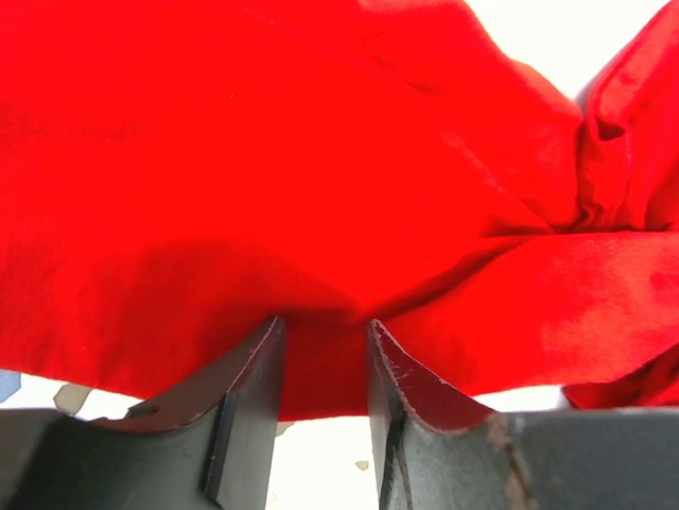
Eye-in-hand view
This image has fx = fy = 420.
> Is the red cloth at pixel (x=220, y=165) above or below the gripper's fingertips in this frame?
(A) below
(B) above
B
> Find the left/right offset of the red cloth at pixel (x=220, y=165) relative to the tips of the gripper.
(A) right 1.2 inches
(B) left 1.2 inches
B
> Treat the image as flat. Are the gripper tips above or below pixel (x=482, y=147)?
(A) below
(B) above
A
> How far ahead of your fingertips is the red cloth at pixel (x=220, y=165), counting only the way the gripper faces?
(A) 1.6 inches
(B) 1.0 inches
B
